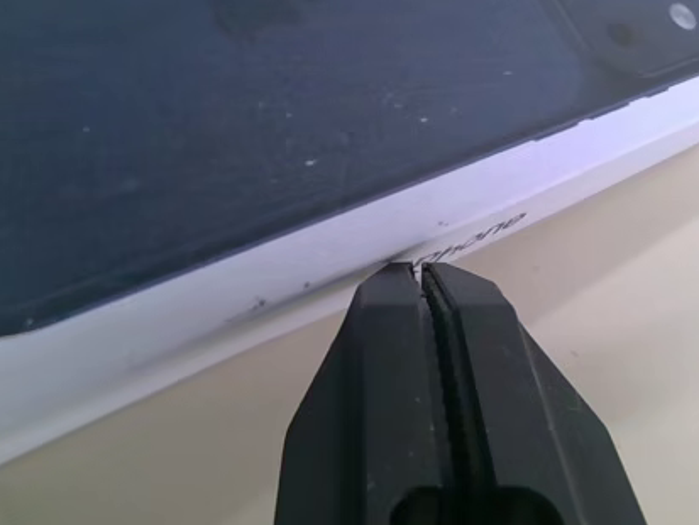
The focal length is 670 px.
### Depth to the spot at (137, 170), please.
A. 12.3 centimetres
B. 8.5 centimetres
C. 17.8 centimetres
B

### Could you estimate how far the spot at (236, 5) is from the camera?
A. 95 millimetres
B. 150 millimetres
A

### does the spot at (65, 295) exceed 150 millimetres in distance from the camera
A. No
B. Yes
A

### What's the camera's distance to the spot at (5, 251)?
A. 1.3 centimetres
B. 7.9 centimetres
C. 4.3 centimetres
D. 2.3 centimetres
B

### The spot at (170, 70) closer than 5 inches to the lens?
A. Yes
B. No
A

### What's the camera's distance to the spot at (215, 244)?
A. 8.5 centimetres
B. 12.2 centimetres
A

